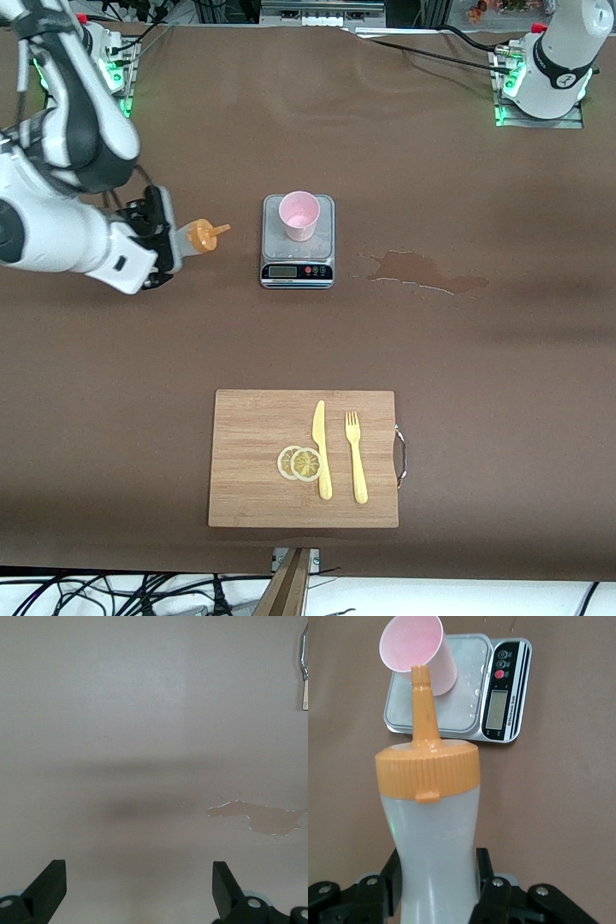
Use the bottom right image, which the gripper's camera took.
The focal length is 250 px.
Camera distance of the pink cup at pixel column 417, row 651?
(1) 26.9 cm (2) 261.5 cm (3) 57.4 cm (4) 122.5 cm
1
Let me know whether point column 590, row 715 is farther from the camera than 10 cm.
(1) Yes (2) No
1
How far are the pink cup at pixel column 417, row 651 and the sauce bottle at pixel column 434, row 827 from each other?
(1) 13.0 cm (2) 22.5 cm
2
